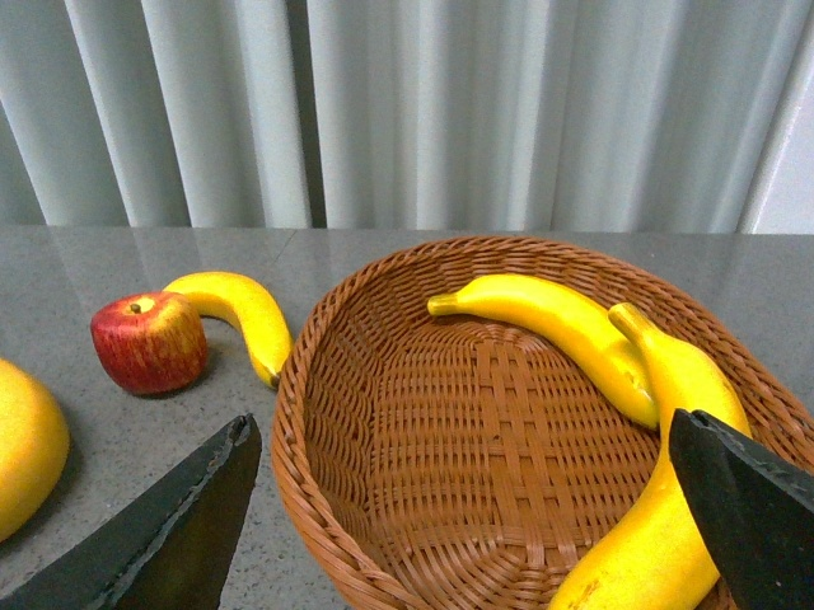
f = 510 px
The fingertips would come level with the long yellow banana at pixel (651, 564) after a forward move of 36 mm.
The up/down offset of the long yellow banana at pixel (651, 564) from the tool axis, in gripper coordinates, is 102 mm down.
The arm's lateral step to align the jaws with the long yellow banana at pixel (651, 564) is 81 mm to the right.
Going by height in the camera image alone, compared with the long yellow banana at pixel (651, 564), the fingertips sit higher.
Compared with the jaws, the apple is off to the left.
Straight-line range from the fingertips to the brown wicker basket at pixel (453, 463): 193 mm.
